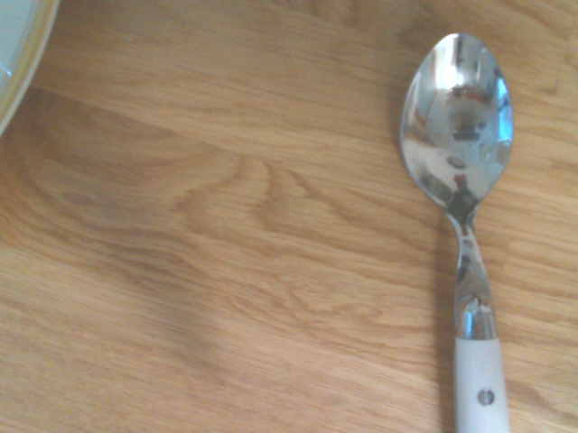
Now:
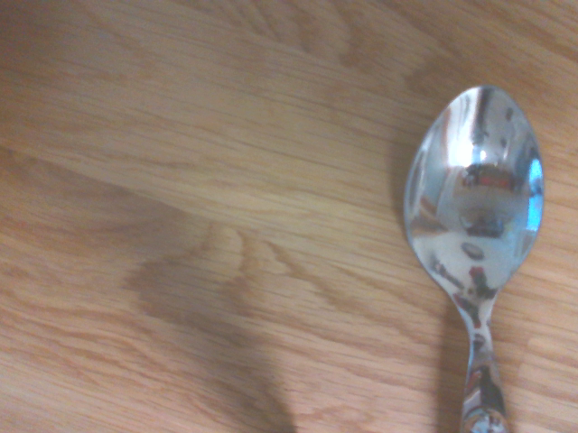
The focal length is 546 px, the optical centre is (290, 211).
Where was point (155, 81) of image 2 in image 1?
[194, 43]
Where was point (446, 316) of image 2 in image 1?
[439, 226]
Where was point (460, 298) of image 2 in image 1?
[448, 206]
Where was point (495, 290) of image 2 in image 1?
[478, 201]
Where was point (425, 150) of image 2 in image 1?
[414, 84]
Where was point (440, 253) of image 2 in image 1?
[430, 168]
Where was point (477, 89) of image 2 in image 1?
[452, 33]
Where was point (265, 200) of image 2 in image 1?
[286, 136]
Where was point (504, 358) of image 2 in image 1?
[489, 260]
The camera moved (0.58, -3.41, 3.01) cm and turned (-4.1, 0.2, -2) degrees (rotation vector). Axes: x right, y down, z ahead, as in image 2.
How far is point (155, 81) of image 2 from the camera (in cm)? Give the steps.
Same point in image 1: (194, 43)
Lens distortion: small
Corrected for the turn = (194, 43) rotated by (4.1, -0.2, 2) degrees = (196, -4)
Disparity in y = -4 - 81 = -85 px
Pixels from centre = -4 - 211 = -215 px
Depth = (focal length * move down - pixels from centre * move ahead) / disparity = (546 * (-3.41) - (-215) * 3.01) / (-85) = (-1861.86 - (-647.15)) / (-85) = -1214.71 / (-85) = 14.3 cm
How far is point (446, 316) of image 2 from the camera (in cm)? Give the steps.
Same point in image 1: (439, 226)
Lens distortion: small
Corrected for the turn = (439, 226) rotated by (4.1, -0.2, 2) degrees = (437, 192)
Disparity in y = 192 - 316 = -124 px
Pixels from centre = 192 - 211 = -19 px
Depth = (focal length * move down - pixels from centre * move ahead) / disparity = (546 * (-3.41) - (-19) * 3.01) / (-124) = (-1861.86 - (-57.19)) / (-124) = -1804.67 / (-124) = 14.6 cm
